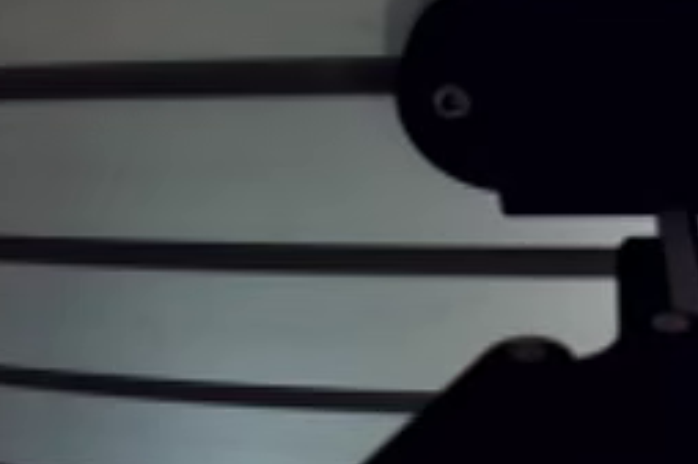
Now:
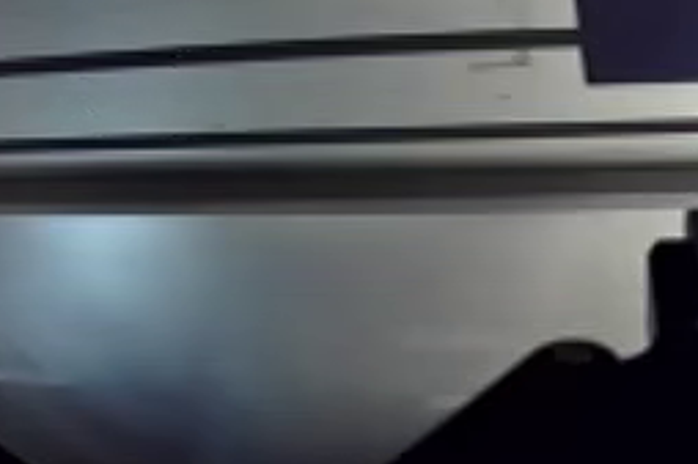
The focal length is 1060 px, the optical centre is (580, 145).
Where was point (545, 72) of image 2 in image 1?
out of view
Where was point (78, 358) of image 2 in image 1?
out of view
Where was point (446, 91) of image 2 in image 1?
out of view
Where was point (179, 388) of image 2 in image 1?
out of view
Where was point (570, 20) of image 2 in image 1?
out of view
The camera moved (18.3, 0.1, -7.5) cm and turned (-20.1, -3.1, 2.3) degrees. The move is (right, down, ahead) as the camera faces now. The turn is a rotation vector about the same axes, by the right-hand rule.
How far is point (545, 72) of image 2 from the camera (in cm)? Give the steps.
Match in image 1: out of view, so can't triangulate
Depth by eye ~ 35.4 cm
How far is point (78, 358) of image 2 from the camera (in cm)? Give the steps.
Match in image 1: out of view, so can't triangulate
Depth by eye ~ 54.8 cm
